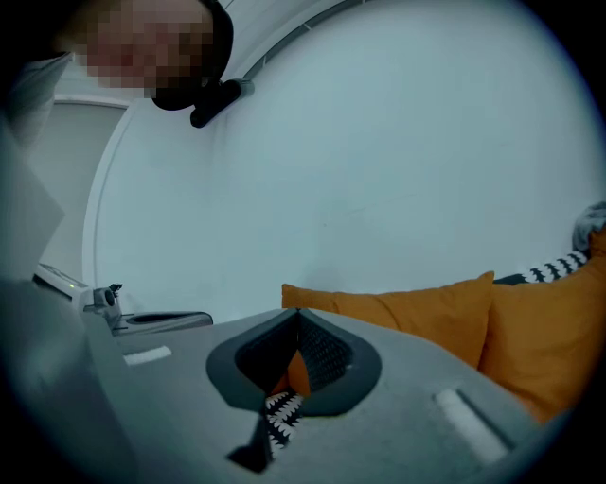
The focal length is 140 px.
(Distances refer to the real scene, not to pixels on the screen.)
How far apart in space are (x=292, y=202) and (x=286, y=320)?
0.526 metres

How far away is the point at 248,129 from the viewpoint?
790 millimetres

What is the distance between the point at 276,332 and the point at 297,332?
27mm

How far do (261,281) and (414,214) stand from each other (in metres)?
0.660

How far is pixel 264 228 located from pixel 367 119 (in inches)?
23.95

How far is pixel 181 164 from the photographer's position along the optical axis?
85.8cm

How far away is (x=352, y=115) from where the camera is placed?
15.98 inches

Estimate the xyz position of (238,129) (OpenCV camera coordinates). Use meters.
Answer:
(-0.477, -0.849, 0.874)

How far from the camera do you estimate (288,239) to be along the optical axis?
582 millimetres

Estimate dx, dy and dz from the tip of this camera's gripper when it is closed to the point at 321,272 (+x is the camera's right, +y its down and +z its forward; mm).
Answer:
(79, 60, 385)

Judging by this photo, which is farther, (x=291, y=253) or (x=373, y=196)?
(x=291, y=253)

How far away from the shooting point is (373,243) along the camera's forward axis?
1.284 feet

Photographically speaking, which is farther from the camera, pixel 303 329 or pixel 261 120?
pixel 261 120

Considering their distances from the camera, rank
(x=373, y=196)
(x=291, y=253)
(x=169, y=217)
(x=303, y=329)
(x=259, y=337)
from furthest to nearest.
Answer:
(x=169, y=217) > (x=291, y=253) > (x=373, y=196) > (x=303, y=329) > (x=259, y=337)

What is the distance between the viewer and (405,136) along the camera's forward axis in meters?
0.315

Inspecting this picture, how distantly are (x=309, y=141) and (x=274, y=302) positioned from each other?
2.370 feet

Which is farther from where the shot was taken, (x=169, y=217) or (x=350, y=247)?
(x=169, y=217)

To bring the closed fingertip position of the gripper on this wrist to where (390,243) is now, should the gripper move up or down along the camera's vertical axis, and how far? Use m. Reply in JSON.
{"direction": "up", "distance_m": 0.045}

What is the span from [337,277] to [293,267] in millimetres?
187

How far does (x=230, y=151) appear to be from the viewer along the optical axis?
35.16 inches

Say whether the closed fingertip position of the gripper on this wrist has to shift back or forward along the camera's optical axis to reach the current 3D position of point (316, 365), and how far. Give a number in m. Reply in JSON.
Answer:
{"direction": "back", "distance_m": 0.028}

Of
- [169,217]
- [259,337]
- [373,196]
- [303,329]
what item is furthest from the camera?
[169,217]

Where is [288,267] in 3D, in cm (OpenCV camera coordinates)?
(-5.2, 10.9, 57.9)

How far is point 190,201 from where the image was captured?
2.965 ft

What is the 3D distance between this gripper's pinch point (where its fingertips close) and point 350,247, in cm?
36.5

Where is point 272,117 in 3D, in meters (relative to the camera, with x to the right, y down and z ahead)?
(-0.165, -0.706, 0.664)

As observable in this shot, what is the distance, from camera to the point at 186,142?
34.72 inches
